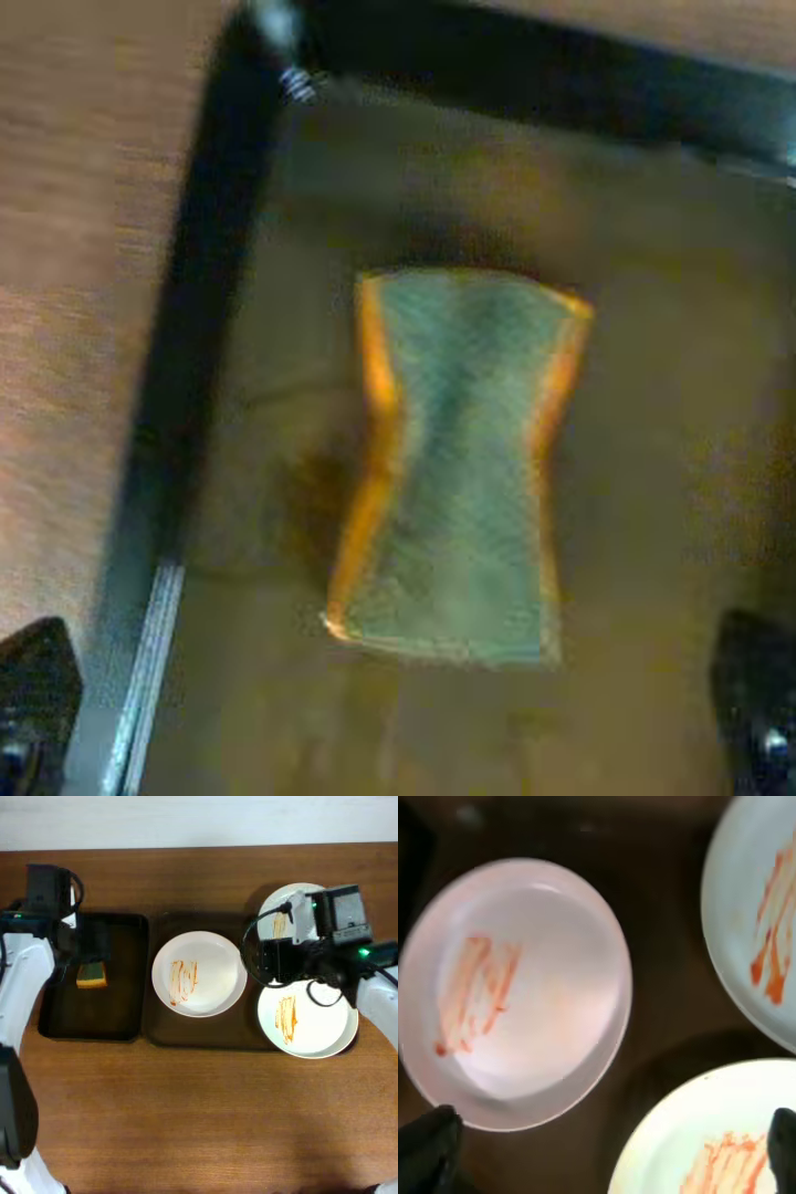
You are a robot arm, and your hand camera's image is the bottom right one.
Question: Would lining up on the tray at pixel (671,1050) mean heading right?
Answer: yes

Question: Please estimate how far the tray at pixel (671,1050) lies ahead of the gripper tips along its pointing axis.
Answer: 123 mm

